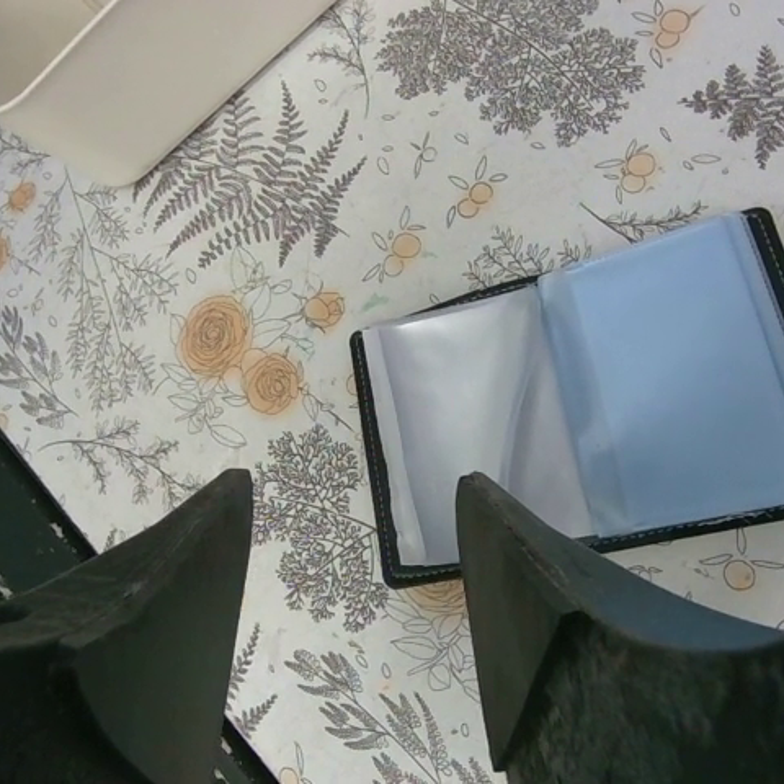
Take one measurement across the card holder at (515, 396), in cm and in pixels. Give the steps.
True size ≈ 9.9 cm
Edge pixels: (664, 237), (717, 530)
Size in the image = √((717 − 664)² + (530 − 237)²) = 298 px
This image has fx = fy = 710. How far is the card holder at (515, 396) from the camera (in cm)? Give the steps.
Distance = focal length × true size ÷ size in the image = 710 × 9.9 ÷ 298 = 23.6 cm
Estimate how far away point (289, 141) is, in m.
0.334
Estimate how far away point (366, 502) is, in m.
0.280
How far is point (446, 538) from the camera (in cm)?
24.7
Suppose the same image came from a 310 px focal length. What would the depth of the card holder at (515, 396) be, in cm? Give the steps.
Distance = focal length × true size ÷ size in the image = 310 × 9.9 ÷ 298 = 10.3 cm
